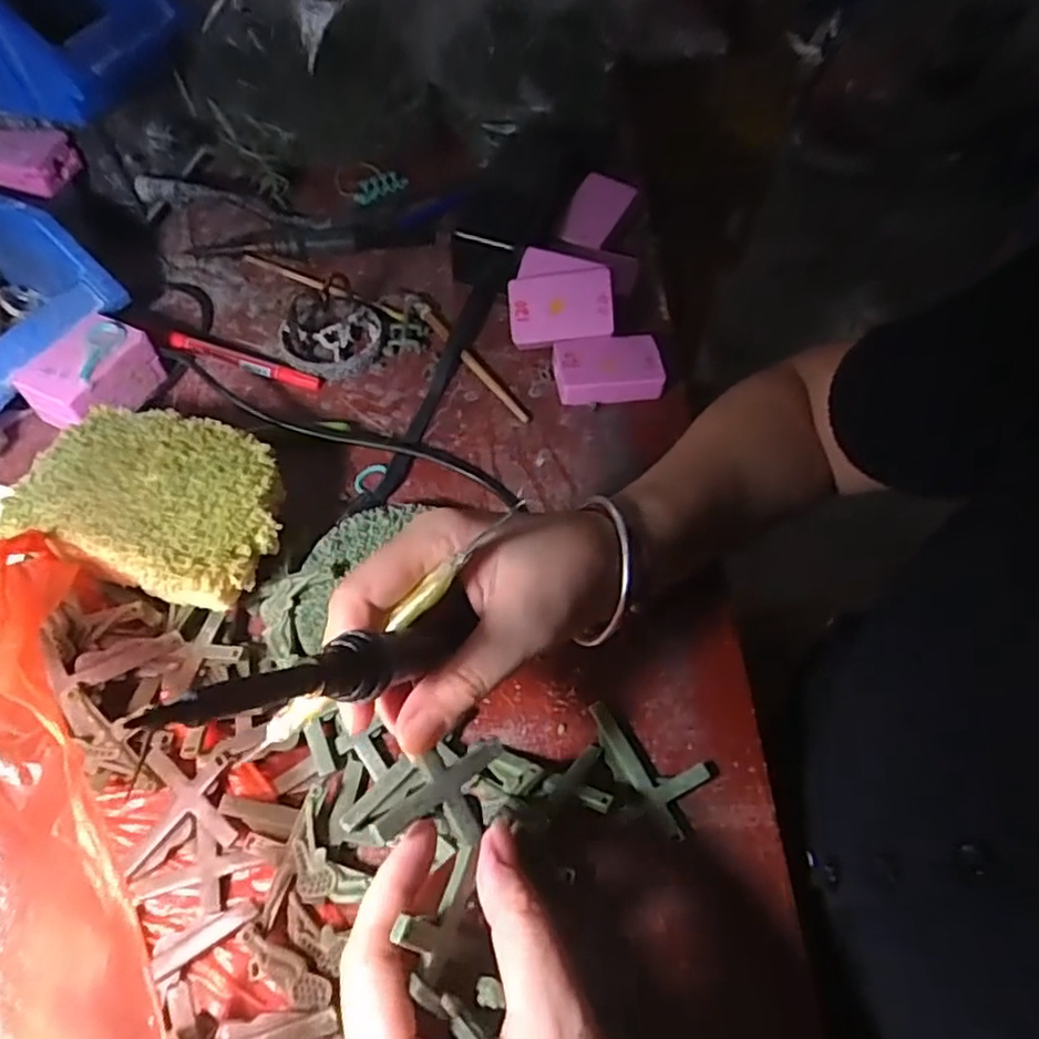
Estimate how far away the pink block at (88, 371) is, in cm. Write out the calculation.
Edges: (40, 419), (146, 335)
Actual span ~ 8.4 cm
Apparent span = sqrt((146 - 40)**2 + (419 - 335)**2) = 135 px
Focal length ~ 700 px
Depth = focal length * actual span / apparent span = 700 * 8.4 / 135 = 43.6 cm
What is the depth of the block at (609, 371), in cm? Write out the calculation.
Edges: (553, 374), (664, 366)
Actual span ~ 7.5 cm
Apparent span = sqrt((664 - 553)**2 + (374 - 366)**2) = 111 px
Depth = focal length * actual span / apparent span = 700 * 7.5 / 111 = 47.3 cm
